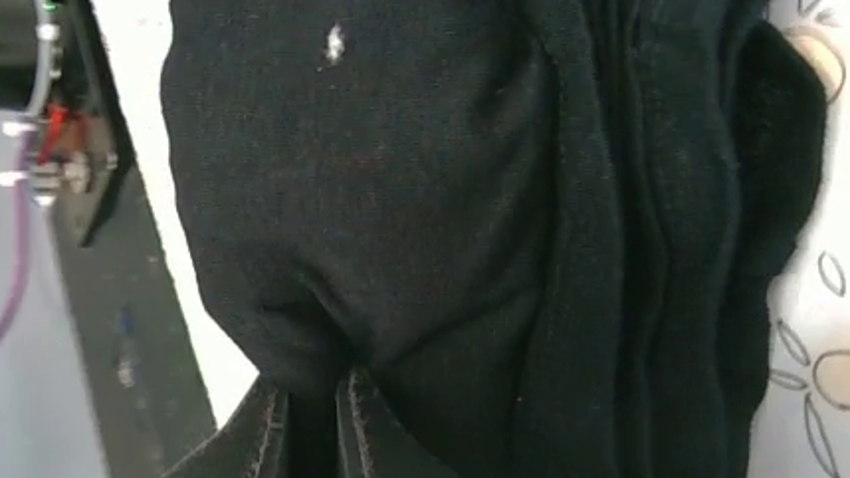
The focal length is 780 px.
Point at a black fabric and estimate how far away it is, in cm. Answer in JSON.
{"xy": [528, 205], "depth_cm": 11.5}
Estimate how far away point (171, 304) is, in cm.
29.2
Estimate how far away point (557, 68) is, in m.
0.112
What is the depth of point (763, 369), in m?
0.111
